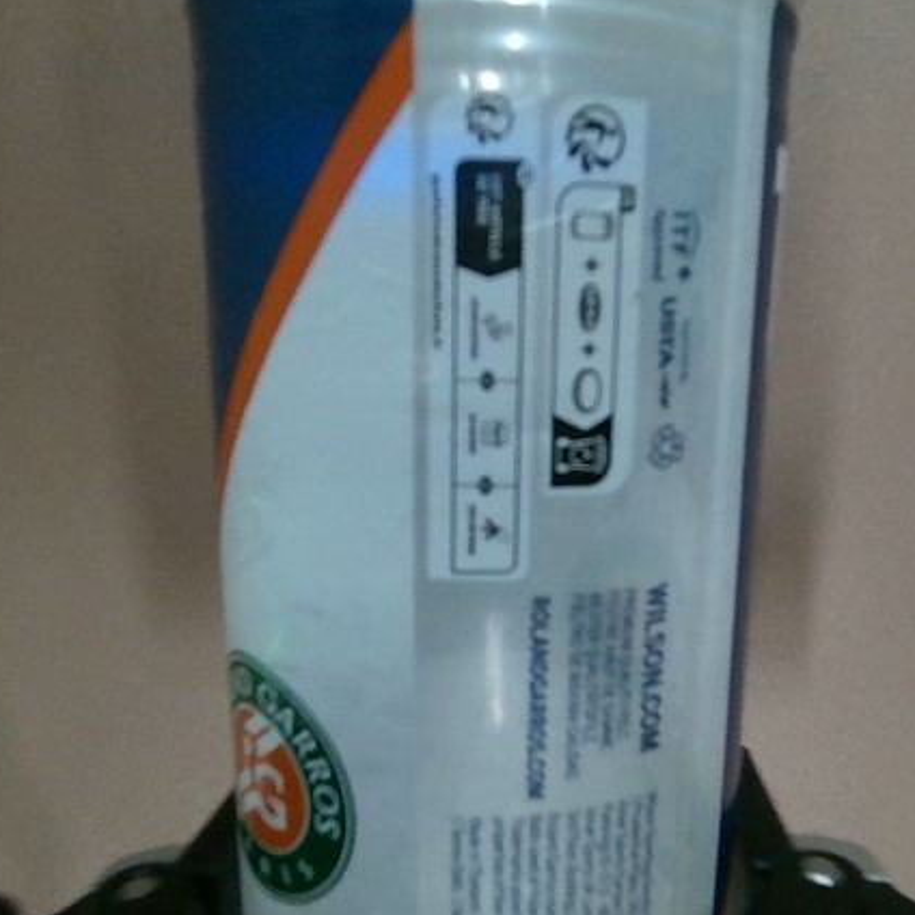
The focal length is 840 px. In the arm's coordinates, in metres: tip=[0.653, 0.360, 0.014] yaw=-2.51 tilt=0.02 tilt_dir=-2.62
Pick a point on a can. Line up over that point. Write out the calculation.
Can: pixel (495, 173)
Going straight down, the gripper lands at: (507, 739)
Gap right in the picture ≈ 0.004 m
Gap up in the picture ≈ 0.096 m
Picture right, in the arm's axes = (cos(yaw), sin(yaw)) = (cos(-2.51), sin(-2.51)) = (-0.807, -0.590)
Picture up, in the arm's axes = (-sin(yaw), cos(yaw)) = (0.590, -0.807)
Move = gap right · picture right + gap up · picture up = 0.004 · (-0.807, -0.590) + 0.096 · (0.590, -0.807) = (0.053, -0.080) m
Goal = tip + move = (0.653, 0.360) + (0.053, -0.080) = (0.706, 0.280) m
Length of the move = √(0.053² + (-0.080)²) = 0.096 m
Lined up before the move (within 0.02 m)? 0.096 ≥ 0.02, so no
